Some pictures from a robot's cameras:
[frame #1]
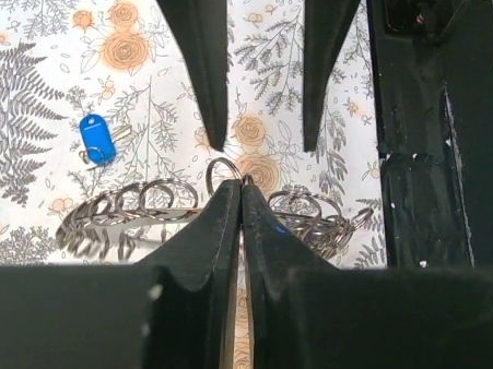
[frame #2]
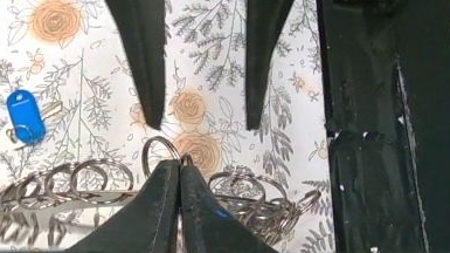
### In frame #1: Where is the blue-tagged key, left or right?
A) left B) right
A

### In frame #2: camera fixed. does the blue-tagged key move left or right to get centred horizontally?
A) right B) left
A

